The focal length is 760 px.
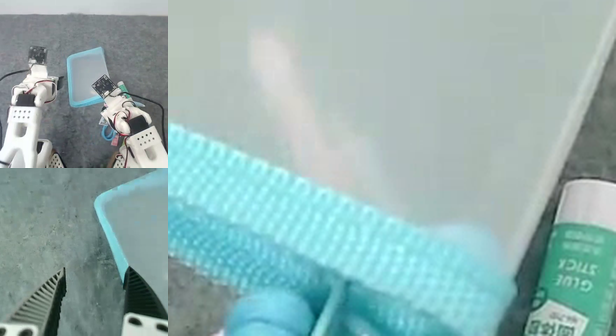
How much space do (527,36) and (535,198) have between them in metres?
0.044

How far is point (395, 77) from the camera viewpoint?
0.205 m

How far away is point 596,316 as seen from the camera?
0.194 metres

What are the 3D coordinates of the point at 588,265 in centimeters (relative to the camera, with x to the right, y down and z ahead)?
(4.9, 2.5, 19.7)

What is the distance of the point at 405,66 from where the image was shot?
0.677 feet

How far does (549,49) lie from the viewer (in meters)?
0.221

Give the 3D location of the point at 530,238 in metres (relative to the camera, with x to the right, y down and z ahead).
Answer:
(0.037, 0.019, 0.211)

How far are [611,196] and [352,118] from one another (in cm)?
6.8

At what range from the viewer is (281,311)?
107 millimetres

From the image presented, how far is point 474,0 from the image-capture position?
0.705 ft

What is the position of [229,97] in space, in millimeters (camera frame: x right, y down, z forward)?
(-41, -18, 192)

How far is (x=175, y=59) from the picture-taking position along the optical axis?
0.189 m

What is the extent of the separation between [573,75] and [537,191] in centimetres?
3.5

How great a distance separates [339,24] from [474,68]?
3.8cm

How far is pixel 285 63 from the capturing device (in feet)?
0.651

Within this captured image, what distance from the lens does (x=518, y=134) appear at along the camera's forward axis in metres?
0.213
